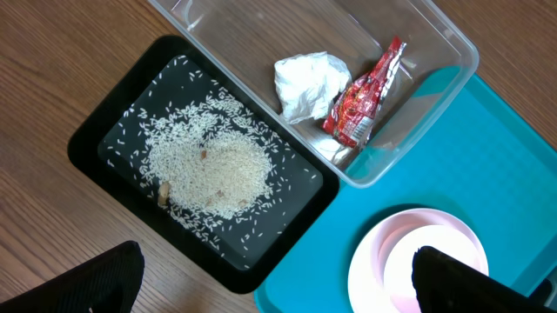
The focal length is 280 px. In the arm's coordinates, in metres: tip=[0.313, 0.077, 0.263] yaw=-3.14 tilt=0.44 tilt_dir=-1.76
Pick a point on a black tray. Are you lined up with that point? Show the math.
Black tray: pixel (97, 135)
Where the gripper would land: (260, 179)
Offset right in the picture ≈ -0.195 m
Offset up in the picture ≈ 0.053 m
Picture right, in the arm's axes = (cos(yaw), sin(yaw)) = (cos(-3.14), sin(-3.14)) = (-1.000, -0.002)
Picture up, in the arm's axes = (-sin(yaw), cos(yaw)) = (0.002, -1.000)
Move = offset right * picture right + offset up * picture up = -0.195 * (-1.000, -0.002) + 0.053 * (0.002, -1.000) = (0.195, -0.053) m
New position = tip + move = (0.313, 0.077) + (0.195, -0.053) = (0.508, 0.024) m
Distance to move = sqrt(0.195^2 + (-0.053)^2) = 0.202 m
Lined up (within 0.02 m)? 0.202 >= 0.02, so no
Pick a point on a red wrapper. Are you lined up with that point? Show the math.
Red wrapper: pixel (349, 122)
Where the gripper would land: (260, 179)
Offset right in the picture ≈ 0.105 m
Offset up in the picture ≈ 0.072 m
Picture right, in the arm's axes = (cos(yaw), sin(yaw)) = (cos(-3.14), sin(-3.14)) = (-1.000, -0.002)
Picture up, in the arm's axes = (-sin(yaw), cos(yaw)) = (0.002, -1.000)
Move = offset right * picture right + offset up * picture up = 0.105 * (-1.000, -0.002) + 0.072 * (0.002, -1.000) = (-0.105, -0.072) m
New position = tip + move = (0.313, 0.077) + (-0.105, -0.072) = (0.208, 0.005) m
Distance to move = sqrt((-0.105)^2 + (-0.072)^2) = 0.127 m
Lined up (within 0.02 m)? 0.127 >= 0.02, so no
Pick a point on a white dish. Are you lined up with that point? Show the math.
White dish: pixel (370, 299)
Where the gripper would land: (260, 179)
Offset right in the picture ≈ 0.149 m
Offset up in the picture ≈ -0.161 m
Picture right, in the arm's axes = (cos(yaw), sin(yaw)) = (cos(-3.14), sin(-3.14)) = (-1.000, -0.002)
Picture up, in the arm's axes = (-sin(yaw), cos(yaw)) = (0.002, -1.000)
Move = offset right * picture right + offset up * picture up = 0.149 * (-1.000, -0.002) + (-0.161) * (0.002, -1.000) = (-0.149, 0.161) m
New position = tip + move = (0.313, 0.077) + (-0.149, 0.161) = (0.164, 0.238) m
Distance to move = sqrt((-0.149)^2 + 0.161^2) = 0.219 m
Lined up (within 0.02 m)? 0.219 >= 0.02, so no
